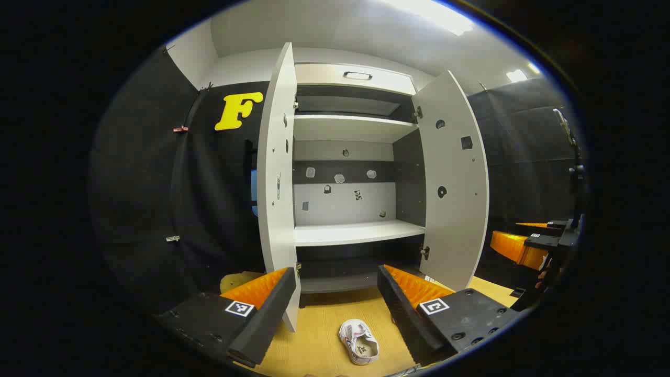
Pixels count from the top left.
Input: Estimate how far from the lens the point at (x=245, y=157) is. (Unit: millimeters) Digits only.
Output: 802
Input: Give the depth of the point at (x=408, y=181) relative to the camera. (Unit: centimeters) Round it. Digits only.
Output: 68
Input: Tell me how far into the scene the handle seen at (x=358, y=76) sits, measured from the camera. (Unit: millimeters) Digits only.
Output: 573
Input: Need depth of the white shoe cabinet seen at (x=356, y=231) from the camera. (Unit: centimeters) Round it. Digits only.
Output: 58
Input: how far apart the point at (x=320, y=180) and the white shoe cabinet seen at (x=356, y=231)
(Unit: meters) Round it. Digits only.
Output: 0.32
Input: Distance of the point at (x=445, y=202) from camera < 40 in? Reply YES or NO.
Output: YES
